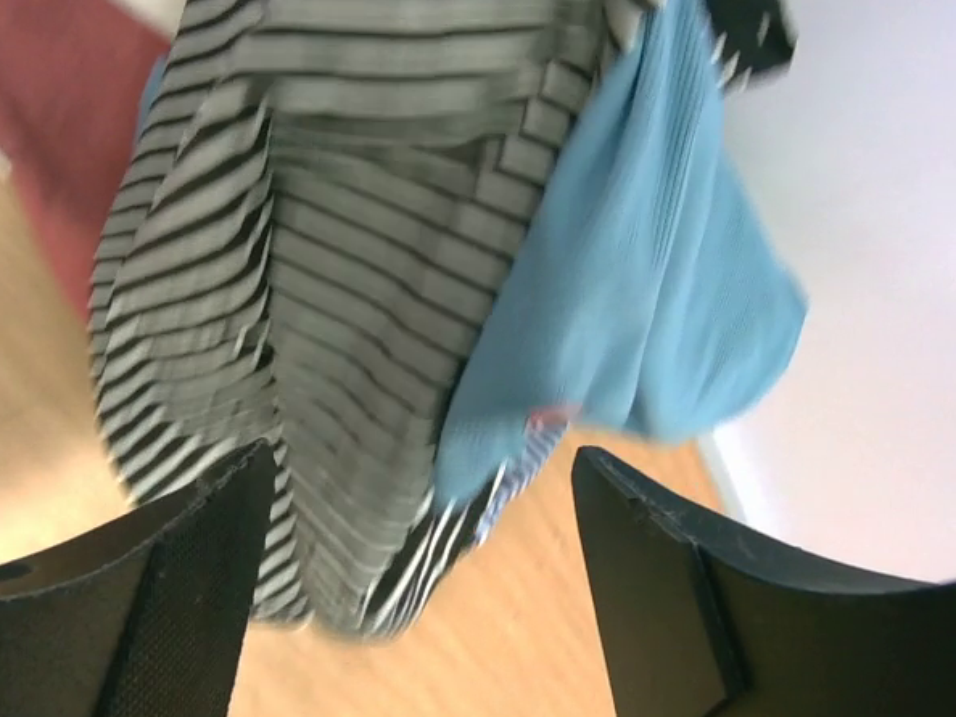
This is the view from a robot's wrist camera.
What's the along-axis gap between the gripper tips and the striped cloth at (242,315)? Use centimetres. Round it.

The striped cloth at (242,315) is 7 centimetres ahead.

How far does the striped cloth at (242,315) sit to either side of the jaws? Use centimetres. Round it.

Approximately 6 centimetres to the left.

